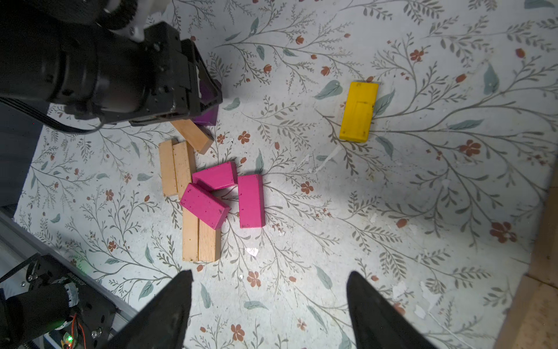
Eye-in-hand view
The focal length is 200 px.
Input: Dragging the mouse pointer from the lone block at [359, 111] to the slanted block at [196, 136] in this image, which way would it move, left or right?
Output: Left.
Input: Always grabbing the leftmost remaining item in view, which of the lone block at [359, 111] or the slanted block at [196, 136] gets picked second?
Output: The lone block.
